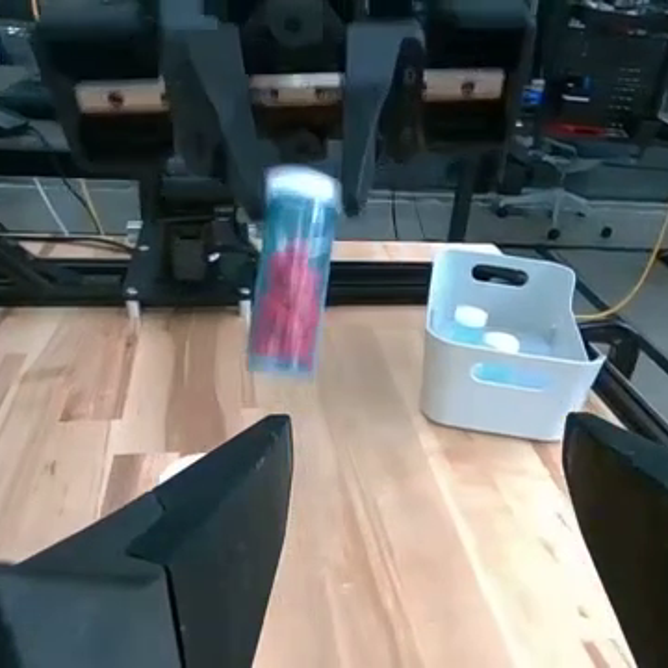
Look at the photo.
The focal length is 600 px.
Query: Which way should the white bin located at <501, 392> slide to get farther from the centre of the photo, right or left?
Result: right
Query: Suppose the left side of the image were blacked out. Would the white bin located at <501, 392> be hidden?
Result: no
